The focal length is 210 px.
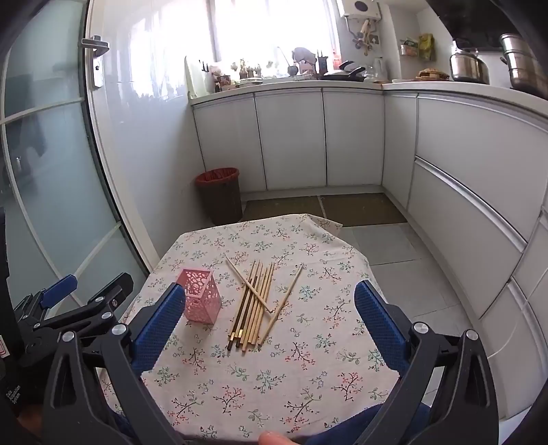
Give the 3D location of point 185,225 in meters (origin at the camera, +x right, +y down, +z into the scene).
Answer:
(-0.455, -0.008, 1.068)

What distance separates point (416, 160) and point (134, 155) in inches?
49.28

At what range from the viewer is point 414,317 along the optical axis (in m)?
0.575

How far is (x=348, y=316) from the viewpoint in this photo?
386mm

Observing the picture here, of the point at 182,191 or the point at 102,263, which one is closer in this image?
the point at 102,263

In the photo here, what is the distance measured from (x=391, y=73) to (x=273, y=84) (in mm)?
1025

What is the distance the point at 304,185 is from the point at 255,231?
0.807 m

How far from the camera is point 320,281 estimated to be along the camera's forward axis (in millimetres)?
482

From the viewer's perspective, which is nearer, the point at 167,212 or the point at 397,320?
the point at 397,320

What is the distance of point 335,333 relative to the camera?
358 mm

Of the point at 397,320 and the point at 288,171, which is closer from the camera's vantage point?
the point at 397,320

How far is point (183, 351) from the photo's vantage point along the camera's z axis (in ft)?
1.156

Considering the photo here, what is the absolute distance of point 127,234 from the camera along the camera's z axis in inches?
20.04

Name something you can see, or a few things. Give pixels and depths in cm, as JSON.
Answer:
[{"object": "small table", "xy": [308, 359], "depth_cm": 32.1}, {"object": "holder", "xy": [200, 296], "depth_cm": 35.9}, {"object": "chopsticks", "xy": [255, 305], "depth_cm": 44.2}]

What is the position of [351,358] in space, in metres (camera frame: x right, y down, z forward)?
(0.146, 0.238, 0.306)

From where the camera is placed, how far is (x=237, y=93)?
1054mm

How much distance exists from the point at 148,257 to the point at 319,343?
55.3 centimetres

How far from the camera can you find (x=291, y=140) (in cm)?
121.2
